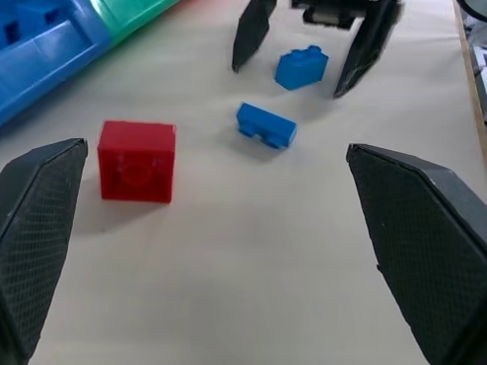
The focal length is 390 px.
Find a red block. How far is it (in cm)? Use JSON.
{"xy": [135, 152], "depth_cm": 15.6}
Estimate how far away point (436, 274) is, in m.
0.067
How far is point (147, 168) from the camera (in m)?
0.161
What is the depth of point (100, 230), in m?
0.157
